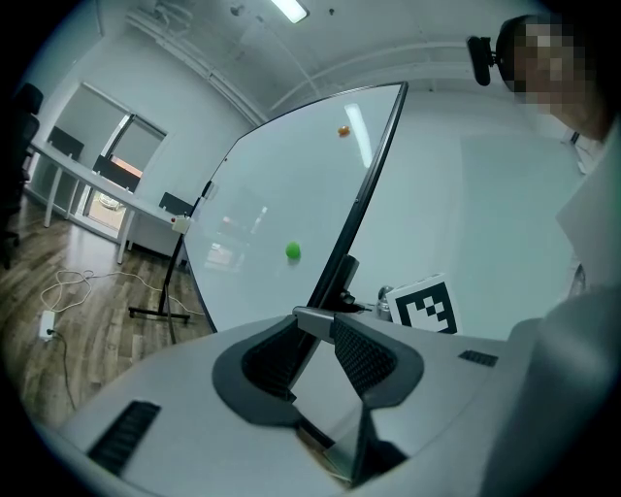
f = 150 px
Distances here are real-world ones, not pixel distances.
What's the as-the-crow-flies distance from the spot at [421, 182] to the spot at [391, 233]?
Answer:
Roughly 36.7 cm.
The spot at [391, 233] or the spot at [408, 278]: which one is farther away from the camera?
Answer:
The farther one is the spot at [391, 233].
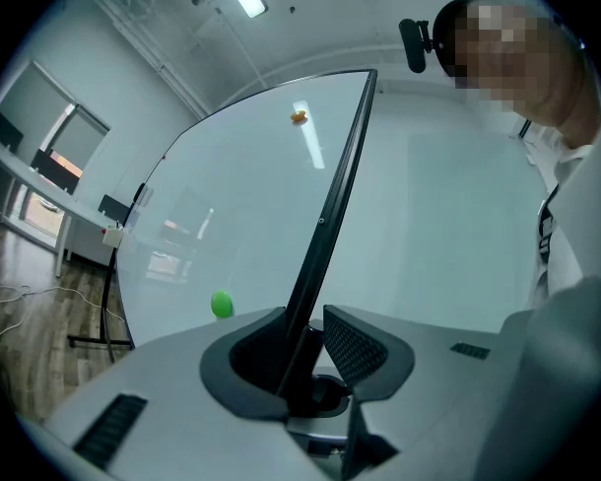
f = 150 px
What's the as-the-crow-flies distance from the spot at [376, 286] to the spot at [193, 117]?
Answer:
Roughly 329.1 cm.
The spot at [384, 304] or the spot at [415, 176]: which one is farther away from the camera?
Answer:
The farther one is the spot at [415, 176].
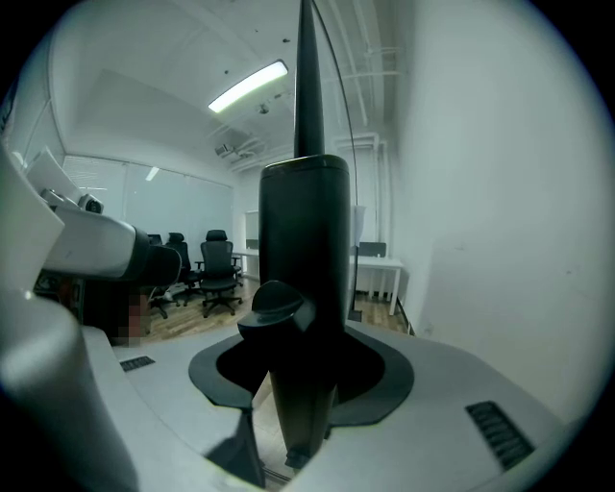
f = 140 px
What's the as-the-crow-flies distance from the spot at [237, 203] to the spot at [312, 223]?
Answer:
Roughly 389.9 cm.
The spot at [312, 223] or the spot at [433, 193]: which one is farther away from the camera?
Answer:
The farther one is the spot at [433, 193].
